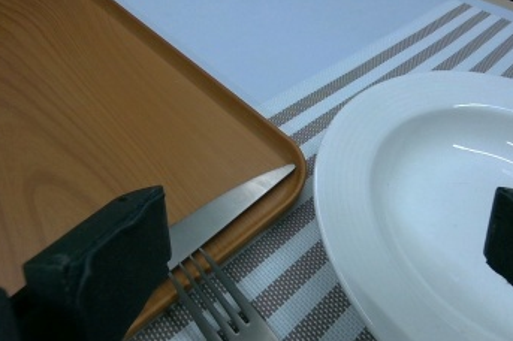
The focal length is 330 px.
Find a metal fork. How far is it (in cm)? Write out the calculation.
Location: (243, 337)
Edges: (200, 331), (245, 297)
Apparent size = √((245 - 200)² + (331 - 297)²) = 56 px
Physical size ≈ 2.3 cm
Depth = focal length · physical size / apparent size = 330 · 2.3 / 56 = 13.6 cm
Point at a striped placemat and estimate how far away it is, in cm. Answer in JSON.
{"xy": [459, 38], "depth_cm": 32.0}
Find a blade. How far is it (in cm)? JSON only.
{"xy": [205, 222], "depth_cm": 16.8}
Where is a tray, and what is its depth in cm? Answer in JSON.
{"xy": [111, 120], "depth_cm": 21.7}
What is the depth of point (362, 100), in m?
0.197
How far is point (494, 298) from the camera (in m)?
0.154
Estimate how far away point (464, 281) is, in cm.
15.8
